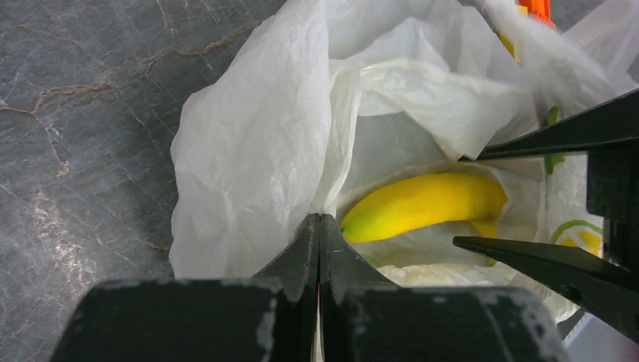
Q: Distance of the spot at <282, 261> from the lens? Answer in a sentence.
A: That's 9.2 centimetres.
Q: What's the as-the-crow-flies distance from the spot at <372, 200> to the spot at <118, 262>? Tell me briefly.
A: About 13.4 centimetres, straight-line.
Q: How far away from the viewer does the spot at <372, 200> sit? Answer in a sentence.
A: It's 19.7 centimetres away.
